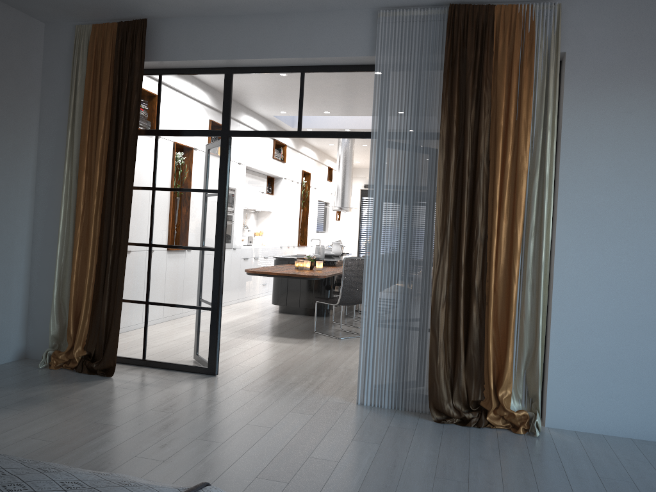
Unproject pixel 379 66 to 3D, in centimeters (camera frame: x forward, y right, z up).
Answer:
(440, 40, 128)

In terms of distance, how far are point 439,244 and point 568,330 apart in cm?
110

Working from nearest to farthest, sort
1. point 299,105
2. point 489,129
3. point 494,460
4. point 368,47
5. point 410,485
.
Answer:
point 410,485, point 494,460, point 489,129, point 368,47, point 299,105

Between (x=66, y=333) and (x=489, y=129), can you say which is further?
(x=66, y=333)

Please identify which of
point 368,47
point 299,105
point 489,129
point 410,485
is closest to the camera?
point 410,485

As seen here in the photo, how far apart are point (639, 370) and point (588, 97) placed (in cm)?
194

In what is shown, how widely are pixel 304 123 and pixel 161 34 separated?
4.85 feet

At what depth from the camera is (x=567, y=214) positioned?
13.3ft

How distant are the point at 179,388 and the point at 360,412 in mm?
1468

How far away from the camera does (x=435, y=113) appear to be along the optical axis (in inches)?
169

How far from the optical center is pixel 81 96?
199 inches

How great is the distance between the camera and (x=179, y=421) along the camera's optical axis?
12.4ft

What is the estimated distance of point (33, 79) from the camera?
5126mm

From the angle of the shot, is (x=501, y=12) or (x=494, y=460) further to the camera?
(x=501, y=12)

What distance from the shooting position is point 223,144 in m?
4.98

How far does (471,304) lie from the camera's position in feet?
13.4

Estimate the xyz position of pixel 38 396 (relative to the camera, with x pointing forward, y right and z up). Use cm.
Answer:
(411, -209, -120)

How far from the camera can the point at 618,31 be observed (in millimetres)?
4003

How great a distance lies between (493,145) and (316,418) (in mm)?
2331

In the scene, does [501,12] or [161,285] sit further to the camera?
[161,285]

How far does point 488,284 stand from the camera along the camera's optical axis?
4.10 m

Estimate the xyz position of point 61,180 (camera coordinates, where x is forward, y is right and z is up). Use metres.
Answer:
(5.14, -2.42, 0.46)

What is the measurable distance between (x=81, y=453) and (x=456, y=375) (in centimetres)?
247
